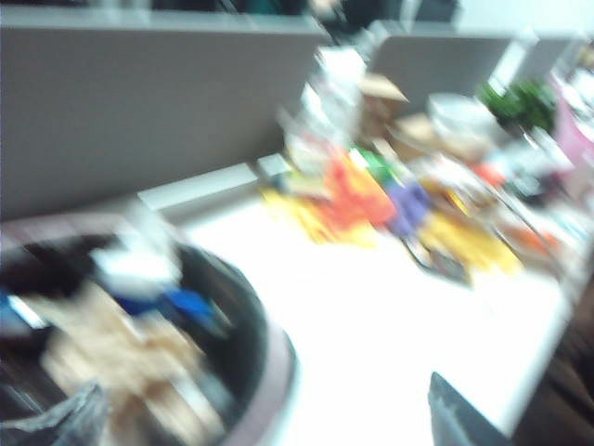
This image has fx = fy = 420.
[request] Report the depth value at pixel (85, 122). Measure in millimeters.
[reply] 601 mm
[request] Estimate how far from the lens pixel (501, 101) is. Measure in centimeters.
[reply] 128 cm
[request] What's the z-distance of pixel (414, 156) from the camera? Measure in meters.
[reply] 1.14 m
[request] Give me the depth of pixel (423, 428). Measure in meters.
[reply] 0.56 m
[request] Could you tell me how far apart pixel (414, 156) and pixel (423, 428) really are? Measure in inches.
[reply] 30 in
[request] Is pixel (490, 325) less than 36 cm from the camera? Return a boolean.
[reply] false
